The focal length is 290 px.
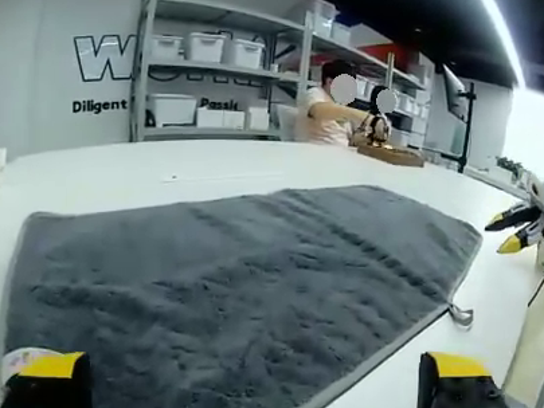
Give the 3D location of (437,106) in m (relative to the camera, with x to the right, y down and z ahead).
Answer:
(3.465, -2.111, 4.976)

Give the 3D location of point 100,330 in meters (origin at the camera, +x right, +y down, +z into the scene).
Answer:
(-0.116, 0.084, 0.151)

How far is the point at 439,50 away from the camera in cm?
423.4

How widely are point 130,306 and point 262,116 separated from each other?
9.175ft

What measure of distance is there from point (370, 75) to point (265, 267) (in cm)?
456.6

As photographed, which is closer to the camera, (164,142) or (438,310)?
(438,310)

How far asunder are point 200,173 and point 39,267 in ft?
1.428

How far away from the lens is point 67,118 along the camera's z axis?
79.69 inches

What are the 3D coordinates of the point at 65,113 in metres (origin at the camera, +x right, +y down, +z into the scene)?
(-1.852, -0.891, 1.988)

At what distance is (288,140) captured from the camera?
5.964 ft

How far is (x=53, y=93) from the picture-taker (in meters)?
1.842

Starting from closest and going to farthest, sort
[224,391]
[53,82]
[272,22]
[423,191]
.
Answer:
[224,391] < [423,191] < [53,82] < [272,22]

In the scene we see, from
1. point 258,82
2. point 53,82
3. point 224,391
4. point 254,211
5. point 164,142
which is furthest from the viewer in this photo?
point 258,82

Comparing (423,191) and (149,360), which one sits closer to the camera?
(149,360)

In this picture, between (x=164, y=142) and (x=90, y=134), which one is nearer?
(x=164, y=142)

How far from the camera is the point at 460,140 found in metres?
1.861

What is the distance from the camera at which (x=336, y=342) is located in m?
0.181

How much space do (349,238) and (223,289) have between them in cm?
19.5

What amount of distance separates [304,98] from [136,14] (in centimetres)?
193.8

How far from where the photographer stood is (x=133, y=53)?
7.233 ft

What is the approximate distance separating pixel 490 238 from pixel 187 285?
0.595 meters

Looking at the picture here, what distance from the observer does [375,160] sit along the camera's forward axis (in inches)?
51.35

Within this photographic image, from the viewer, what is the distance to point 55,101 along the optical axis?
1.886 metres
